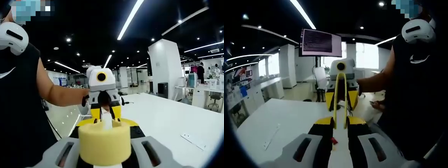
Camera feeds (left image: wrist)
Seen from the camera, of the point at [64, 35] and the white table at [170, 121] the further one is the point at [64, 35].
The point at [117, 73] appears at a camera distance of 19 ft.
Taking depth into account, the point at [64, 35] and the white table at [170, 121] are 11 ft apart.
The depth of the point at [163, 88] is 8 ft.
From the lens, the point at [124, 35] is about 9 ft away.
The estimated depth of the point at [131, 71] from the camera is 18 ft.
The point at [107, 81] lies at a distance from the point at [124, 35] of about 10 ft.
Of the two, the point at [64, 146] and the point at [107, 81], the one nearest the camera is the point at [64, 146].
